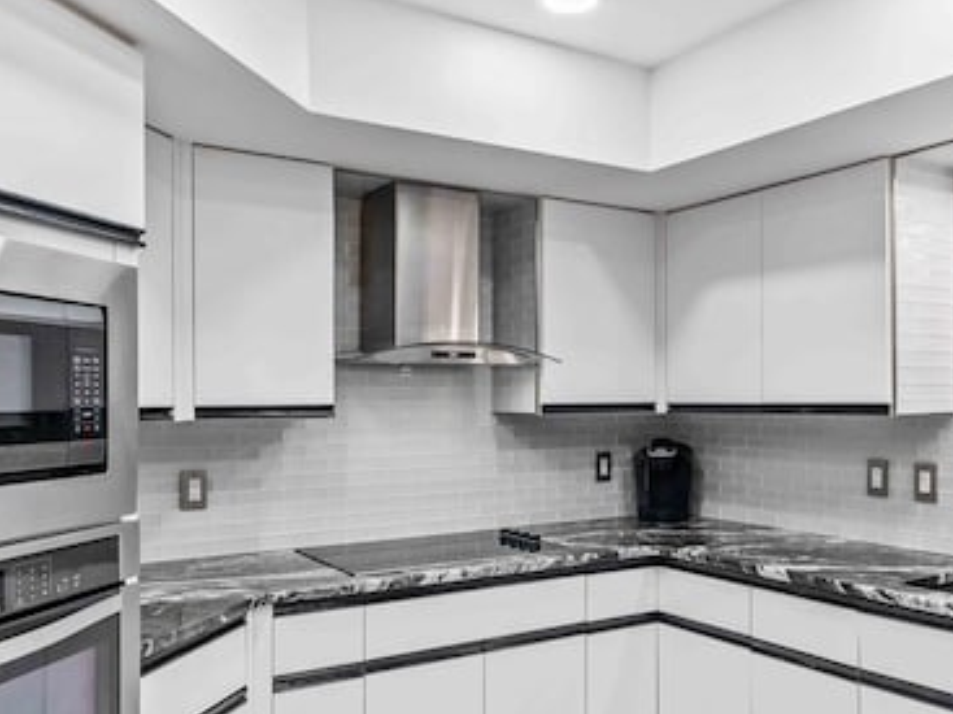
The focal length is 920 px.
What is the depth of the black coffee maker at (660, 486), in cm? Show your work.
Endpoints: (665, 437), (665, 524)
Real size ≈ 36.3 cm
Size in pixels = 524 − 437 = 87 px
Depth = focal length × real size / size in pixels = 920 × 36.3 / 87 = 383.9 cm
